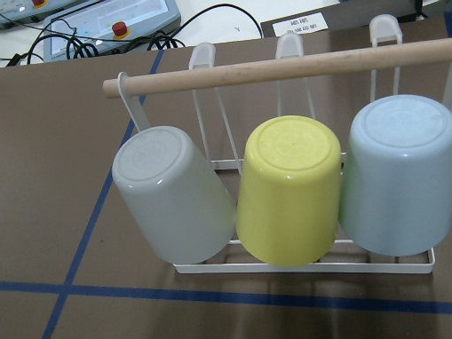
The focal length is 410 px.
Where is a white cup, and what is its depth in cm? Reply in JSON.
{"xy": [182, 208], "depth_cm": 26.4}
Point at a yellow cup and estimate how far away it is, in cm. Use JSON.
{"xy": [289, 199], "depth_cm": 24.6}
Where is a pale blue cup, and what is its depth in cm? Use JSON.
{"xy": [400, 164], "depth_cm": 22.9}
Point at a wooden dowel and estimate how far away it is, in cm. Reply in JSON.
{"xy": [444, 49], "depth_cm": 24.3}
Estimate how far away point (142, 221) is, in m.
0.276
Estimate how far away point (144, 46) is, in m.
0.818
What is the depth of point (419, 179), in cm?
23.4
